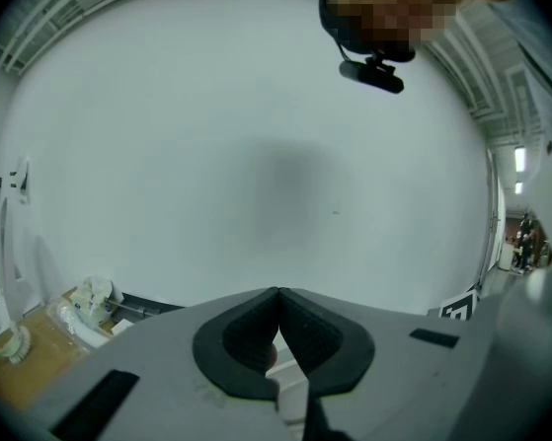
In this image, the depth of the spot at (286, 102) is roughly 367 mm.
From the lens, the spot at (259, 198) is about 383 mm away.
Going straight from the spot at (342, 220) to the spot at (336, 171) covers 148 mm.
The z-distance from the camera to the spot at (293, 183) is 394 mm.
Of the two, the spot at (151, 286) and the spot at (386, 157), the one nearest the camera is the spot at (151, 286).
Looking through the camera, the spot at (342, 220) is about 428 mm away.
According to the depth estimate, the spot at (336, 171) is 411 mm from the camera.
